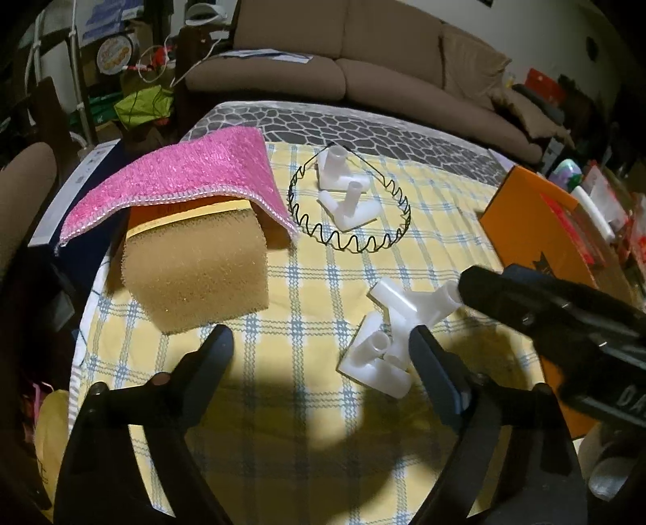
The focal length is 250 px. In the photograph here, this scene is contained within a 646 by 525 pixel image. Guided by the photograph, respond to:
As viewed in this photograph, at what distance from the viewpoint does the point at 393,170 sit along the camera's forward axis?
0.298m

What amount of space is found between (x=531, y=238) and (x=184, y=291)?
0.303 m

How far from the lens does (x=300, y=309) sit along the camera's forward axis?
6.56 inches

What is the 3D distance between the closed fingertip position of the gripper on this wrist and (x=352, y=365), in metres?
0.033

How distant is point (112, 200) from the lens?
93 millimetres

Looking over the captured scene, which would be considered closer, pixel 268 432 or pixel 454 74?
pixel 268 432

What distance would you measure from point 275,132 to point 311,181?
0.427 feet

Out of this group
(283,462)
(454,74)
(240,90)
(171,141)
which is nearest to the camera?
(283,462)

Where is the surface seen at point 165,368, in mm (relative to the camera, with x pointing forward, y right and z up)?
(124, -96, -66)

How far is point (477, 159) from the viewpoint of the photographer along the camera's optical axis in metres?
0.424

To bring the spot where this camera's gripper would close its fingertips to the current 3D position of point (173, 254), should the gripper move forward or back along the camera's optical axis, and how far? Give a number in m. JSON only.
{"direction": "back", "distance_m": 0.022}

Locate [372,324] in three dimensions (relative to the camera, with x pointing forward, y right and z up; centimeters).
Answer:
(16.0, 3.4, -4.1)

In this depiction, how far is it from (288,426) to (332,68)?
1068 millimetres

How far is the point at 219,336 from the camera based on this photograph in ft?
0.305

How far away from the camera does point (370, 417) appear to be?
5.07 inches

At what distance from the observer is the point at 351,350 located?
14.8 centimetres

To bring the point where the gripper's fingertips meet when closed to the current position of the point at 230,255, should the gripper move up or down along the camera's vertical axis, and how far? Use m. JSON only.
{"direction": "up", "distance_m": 0.038}

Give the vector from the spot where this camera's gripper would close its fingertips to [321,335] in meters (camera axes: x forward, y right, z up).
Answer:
(0.027, 0.001, -0.013)

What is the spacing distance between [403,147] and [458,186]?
0.111 meters

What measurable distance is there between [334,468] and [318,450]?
1.5cm

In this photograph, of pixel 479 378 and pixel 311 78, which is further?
pixel 311 78

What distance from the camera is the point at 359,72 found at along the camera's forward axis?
0.795 m

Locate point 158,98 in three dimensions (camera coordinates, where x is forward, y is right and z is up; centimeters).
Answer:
(71.5, -68.1, 68.5)

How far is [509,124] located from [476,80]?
0.372 meters

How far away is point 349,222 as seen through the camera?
212 mm

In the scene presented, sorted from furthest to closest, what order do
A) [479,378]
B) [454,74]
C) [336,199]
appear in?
1. [454,74]
2. [336,199]
3. [479,378]

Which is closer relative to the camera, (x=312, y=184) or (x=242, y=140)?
(x=242, y=140)
